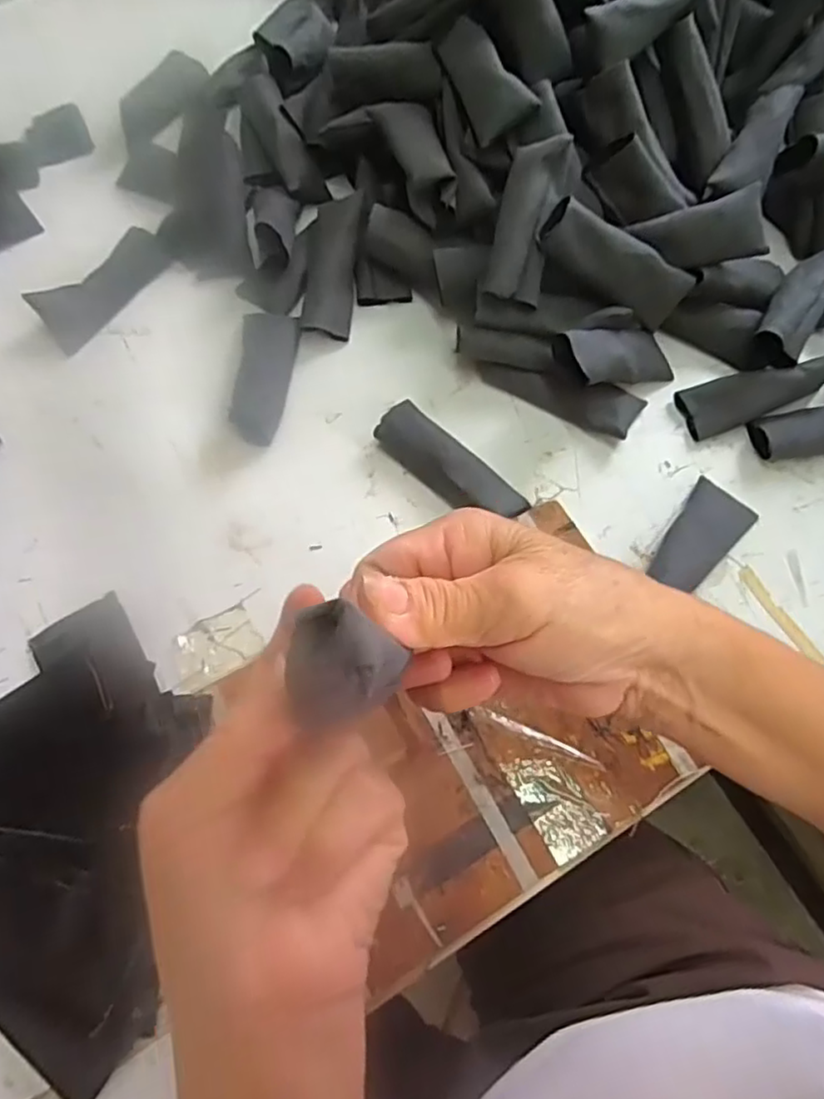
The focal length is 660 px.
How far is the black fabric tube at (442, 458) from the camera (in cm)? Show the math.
Edge pixels: (384, 414), (513, 518)
Actual span ≈ 10.7 cm
Span in pixels = sqrt((513 - 384)^2 + (518 - 414)^2) = 166 px
Depth = focal length * actual span / span in pixels = 660 * 10.7 / 166 = 42.5 cm
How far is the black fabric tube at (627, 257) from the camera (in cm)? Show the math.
Edge pixels: (549, 221), (677, 306)
Actual span ≈ 10.0 cm
Span in pixels = sqrt((677 - 549)^2 + (306 - 221)^2) = 154 px
Depth = focal length * actual span / span in pixels = 660 * 10.0 / 154 = 42.9 cm
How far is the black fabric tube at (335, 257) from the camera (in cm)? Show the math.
Edge pixels: (354, 191), (341, 341)
Actual span ≈ 10.5 cm
Span in pixels = sqrt((354 - 341)^2 + (341 - 191)^2) = 151 px
Depth = focal length * actual span / span in pixels = 660 * 10.5 / 151 = 45.9 cm
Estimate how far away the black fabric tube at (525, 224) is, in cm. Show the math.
Edge pixels: (553, 135), (504, 299)
Actual span ≈ 10.8 cm
Span in pixels = sqrt((553 - 504)^2 + (299 - 135)^2) = 171 px
Depth = focal length * actual span / span in pixels = 660 * 10.8 / 171 = 41.7 cm
